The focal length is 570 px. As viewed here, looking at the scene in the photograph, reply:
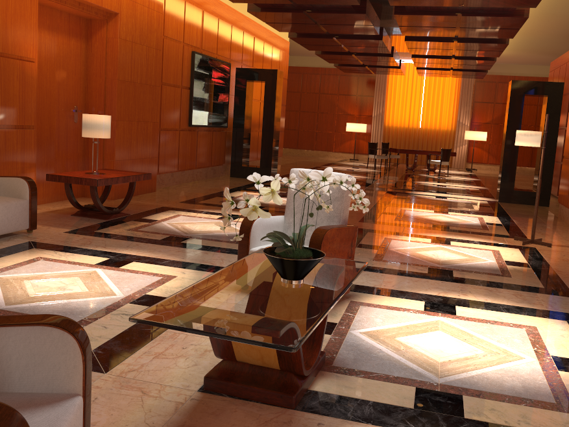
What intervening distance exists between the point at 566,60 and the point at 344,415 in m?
13.8

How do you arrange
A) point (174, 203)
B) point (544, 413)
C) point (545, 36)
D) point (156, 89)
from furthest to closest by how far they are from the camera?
point (545, 36)
point (156, 89)
point (174, 203)
point (544, 413)

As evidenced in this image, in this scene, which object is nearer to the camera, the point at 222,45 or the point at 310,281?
the point at 310,281

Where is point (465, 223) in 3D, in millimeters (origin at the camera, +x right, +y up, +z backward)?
(2748, -152, -8692)

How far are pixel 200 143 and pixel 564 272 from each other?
7861mm

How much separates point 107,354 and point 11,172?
14.4 feet

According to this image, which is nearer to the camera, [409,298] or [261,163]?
[409,298]

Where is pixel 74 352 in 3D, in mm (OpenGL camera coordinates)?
(-715, -472, -1992)

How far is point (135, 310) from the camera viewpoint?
393cm

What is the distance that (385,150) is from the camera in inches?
804

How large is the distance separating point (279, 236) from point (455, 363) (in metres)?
1.30

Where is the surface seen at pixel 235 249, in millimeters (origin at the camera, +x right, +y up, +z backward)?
(-507, -370, -5947)

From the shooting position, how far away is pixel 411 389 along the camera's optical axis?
9.85 feet

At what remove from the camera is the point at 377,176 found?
16.2 m

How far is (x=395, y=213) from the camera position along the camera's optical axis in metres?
9.22

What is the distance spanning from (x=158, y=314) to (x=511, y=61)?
2181 centimetres

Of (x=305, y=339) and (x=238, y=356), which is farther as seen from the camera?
(x=238, y=356)

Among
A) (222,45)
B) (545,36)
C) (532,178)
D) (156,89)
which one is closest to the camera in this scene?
(156,89)

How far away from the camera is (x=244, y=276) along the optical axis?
123 inches

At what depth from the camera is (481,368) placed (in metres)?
3.33

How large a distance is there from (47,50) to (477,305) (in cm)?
633

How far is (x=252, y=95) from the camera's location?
13359 millimetres

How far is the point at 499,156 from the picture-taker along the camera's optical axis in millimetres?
22526
